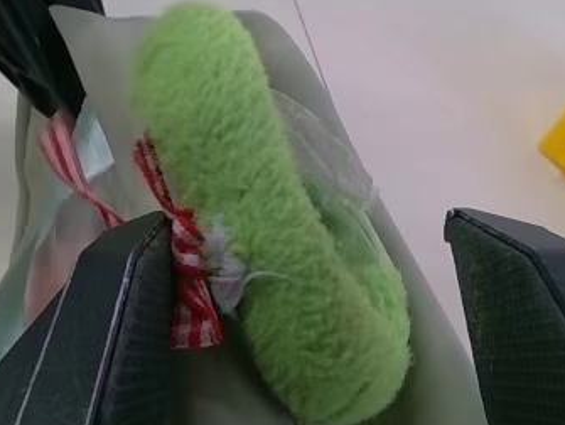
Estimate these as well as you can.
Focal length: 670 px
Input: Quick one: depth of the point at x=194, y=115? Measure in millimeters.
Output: ~90 millimeters
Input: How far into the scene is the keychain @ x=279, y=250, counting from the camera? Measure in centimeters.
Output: ~8.9 centimeters
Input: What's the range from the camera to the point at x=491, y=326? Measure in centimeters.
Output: ~8.7 centimeters
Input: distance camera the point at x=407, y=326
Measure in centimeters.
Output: ~10.2 centimeters
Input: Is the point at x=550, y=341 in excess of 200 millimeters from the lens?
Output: nope
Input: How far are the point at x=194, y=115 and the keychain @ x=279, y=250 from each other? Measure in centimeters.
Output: ~2.2 centimeters
